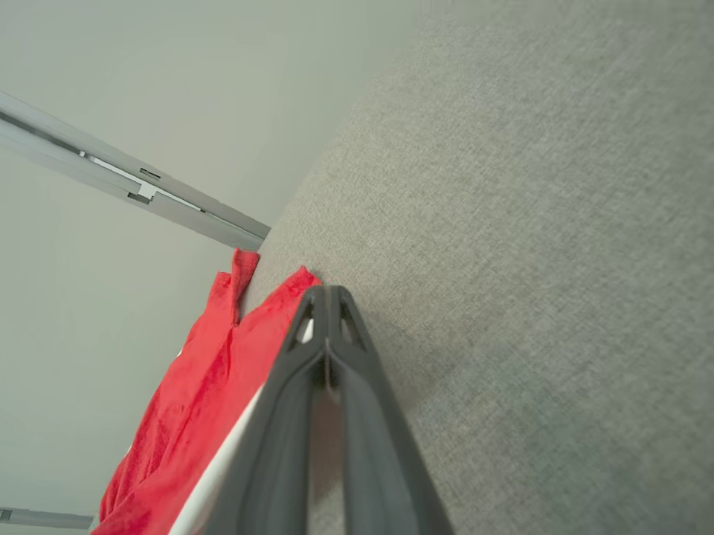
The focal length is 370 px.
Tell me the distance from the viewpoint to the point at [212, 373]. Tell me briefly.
About 27.4 centimetres from the camera.
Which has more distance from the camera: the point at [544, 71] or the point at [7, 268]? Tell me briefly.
The point at [7, 268], I'd say.
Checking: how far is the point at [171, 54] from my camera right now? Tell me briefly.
50.7 centimetres from the camera.
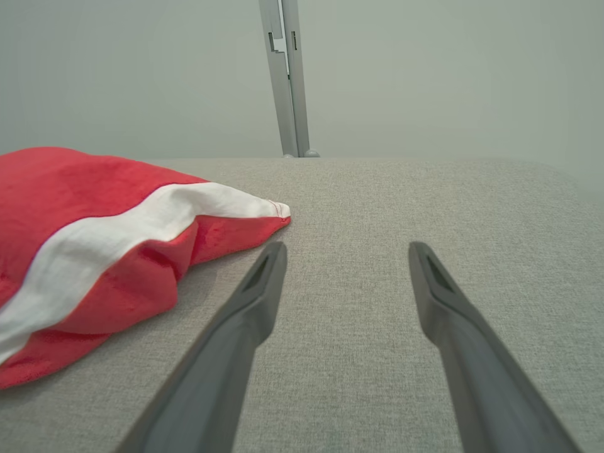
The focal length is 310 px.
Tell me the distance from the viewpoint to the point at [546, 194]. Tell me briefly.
About 30.4 centimetres from the camera.
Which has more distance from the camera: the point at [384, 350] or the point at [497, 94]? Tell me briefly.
The point at [497, 94], I'd say.
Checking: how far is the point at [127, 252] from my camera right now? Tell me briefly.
18.7 centimetres from the camera.
